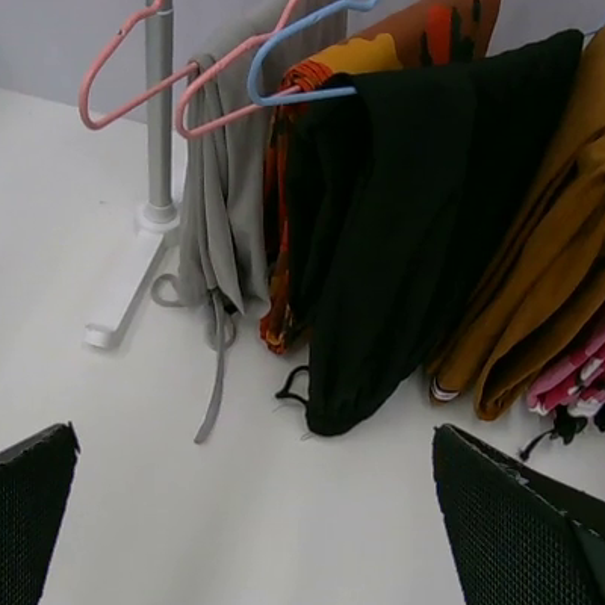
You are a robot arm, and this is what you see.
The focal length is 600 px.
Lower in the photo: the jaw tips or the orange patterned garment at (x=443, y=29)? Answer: the jaw tips
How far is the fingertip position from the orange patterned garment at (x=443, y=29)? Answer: 0.400 meters
